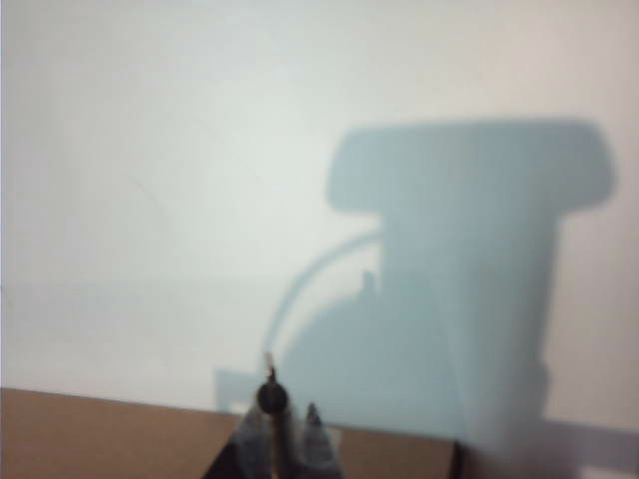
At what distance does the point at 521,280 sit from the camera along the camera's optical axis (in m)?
0.137

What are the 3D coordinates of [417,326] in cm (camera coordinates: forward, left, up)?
(15.4, -3.1, -2.9)

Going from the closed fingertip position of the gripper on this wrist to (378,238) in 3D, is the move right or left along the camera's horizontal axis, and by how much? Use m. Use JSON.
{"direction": "right", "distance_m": 0.026}

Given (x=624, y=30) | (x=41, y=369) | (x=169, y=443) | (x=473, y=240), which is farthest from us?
(x=41, y=369)

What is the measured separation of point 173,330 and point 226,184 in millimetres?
76

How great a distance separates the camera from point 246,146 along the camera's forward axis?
161 mm

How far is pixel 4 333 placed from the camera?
0.254 meters

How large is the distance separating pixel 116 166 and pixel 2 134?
0.227ft

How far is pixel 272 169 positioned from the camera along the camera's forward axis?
0.159 m

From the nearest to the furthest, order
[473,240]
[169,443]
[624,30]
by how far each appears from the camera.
1. [624,30]
2. [473,240]
3. [169,443]

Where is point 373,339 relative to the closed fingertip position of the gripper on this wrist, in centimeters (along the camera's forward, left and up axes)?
(6.8, -2.6, 0.2)

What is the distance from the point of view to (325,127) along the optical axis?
5.77 inches

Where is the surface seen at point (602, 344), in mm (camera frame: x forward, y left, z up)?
(133, -80, -30)

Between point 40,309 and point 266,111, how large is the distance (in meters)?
0.171

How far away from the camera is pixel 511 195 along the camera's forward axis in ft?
0.428

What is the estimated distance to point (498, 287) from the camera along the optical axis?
0.140 metres

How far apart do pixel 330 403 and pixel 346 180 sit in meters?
0.089

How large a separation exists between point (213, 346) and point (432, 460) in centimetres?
9.8

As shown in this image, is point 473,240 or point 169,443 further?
point 169,443

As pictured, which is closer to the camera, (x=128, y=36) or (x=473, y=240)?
(x=473, y=240)

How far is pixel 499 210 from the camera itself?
5.24 inches

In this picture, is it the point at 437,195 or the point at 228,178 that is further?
the point at 228,178

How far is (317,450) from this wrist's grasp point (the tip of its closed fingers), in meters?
0.016

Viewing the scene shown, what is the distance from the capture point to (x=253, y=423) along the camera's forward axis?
88 mm

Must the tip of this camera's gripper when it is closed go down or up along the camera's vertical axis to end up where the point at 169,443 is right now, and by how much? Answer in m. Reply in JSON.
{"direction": "down", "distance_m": 0.046}

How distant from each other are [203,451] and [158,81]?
14.3 centimetres

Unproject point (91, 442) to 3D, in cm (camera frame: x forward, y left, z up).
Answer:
(19.7, 10.3, -8.8)
